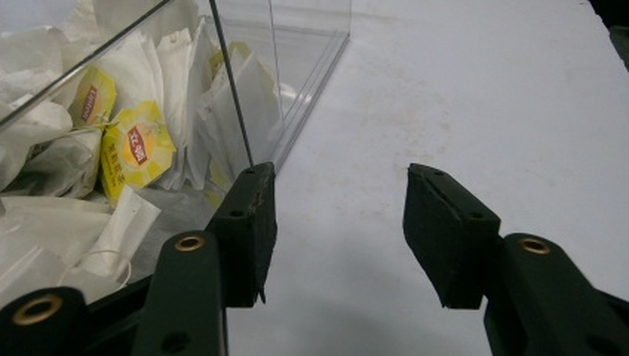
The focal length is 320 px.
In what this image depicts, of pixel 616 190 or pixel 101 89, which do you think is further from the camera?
pixel 616 190

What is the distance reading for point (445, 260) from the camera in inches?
2.92

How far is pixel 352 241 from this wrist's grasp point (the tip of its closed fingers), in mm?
47

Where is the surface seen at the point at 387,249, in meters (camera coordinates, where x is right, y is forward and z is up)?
(0.034, 0.149, -0.033)

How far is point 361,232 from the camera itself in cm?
15.6

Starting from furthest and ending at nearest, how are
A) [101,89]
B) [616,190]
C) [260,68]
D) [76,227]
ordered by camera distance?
[616,190]
[260,68]
[101,89]
[76,227]

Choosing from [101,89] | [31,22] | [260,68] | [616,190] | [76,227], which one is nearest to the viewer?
[76,227]

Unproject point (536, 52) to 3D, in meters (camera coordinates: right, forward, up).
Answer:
(0.178, 0.256, 0.100)

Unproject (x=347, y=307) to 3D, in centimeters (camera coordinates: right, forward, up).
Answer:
(1.4, 13.3, -5.4)

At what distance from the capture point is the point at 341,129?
0.666ft

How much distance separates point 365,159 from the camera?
186mm

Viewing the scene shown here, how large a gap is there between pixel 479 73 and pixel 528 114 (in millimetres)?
51

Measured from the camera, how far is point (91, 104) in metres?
0.123

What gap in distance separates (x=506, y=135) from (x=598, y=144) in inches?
2.02

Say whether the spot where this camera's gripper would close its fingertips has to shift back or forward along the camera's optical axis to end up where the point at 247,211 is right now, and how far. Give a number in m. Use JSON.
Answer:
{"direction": "back", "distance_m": 0.039}

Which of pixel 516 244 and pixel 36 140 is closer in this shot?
pixel 516 244

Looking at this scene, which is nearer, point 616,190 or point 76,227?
point 76,227

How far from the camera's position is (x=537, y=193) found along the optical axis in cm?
16.7

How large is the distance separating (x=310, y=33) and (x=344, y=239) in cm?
20.6

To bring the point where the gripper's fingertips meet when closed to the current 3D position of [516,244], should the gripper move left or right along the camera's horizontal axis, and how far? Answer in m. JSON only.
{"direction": "right", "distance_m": 0.032}

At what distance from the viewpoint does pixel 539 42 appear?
26.7 centimetres

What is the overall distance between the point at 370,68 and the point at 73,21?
18.3 cm

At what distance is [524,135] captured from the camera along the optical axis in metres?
0.195

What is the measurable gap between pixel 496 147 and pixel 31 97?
217 millimetres

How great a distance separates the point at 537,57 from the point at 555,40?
3.6 cm

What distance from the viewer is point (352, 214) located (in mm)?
162

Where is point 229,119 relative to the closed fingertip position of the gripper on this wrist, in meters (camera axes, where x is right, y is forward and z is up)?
(-0.043, 0.016, 0.030)
